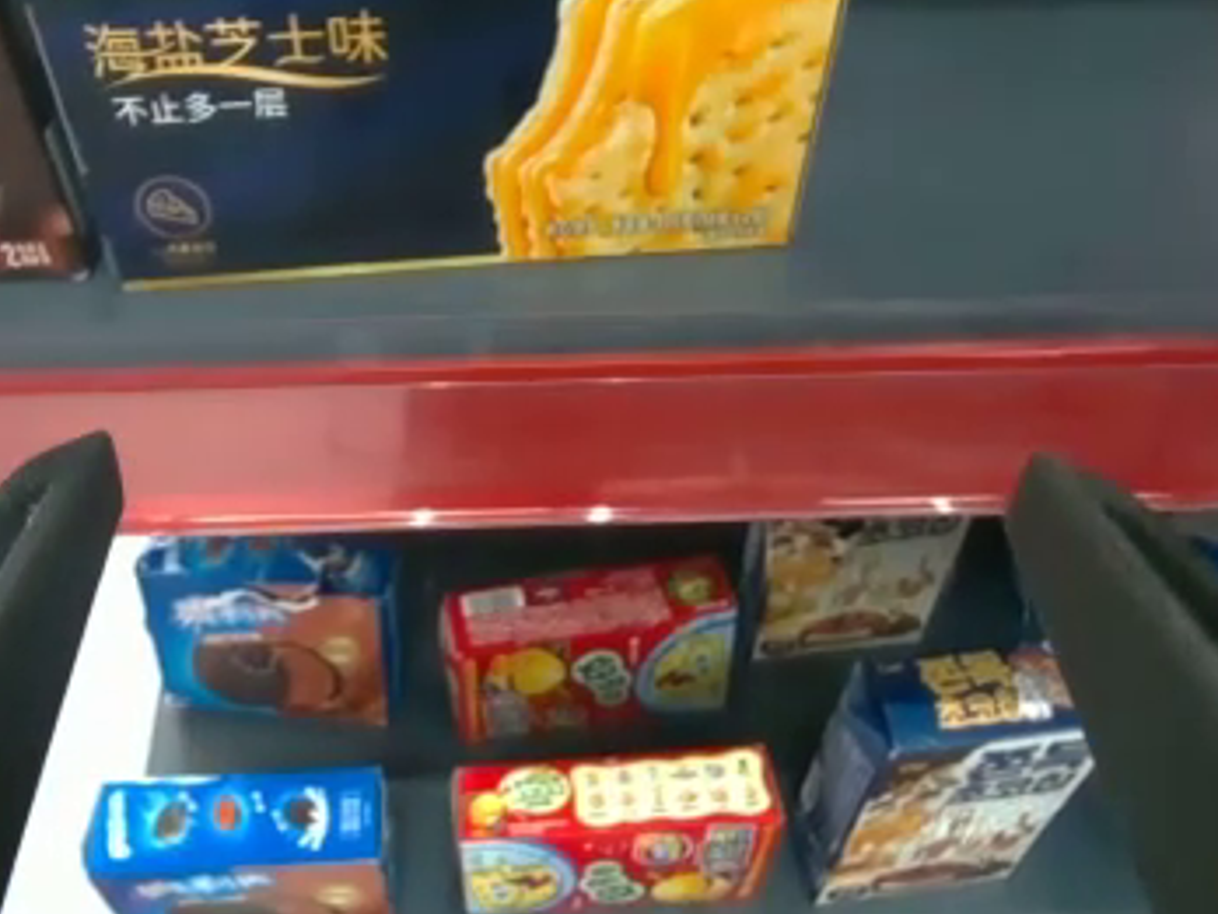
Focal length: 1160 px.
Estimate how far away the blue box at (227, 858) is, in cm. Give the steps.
Physical size ≈ 12.0 cm
Edge pixels: (89, 866), (383, 851)
Size in the image = √((383 - 89)² + (866 - 851)²) = 294 px
Distance = focal length · physical size / size in the image = 1160 · 12.0 / 294 = 47.3 cm
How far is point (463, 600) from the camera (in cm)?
53.1
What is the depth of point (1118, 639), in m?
0.107
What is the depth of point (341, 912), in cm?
50.1
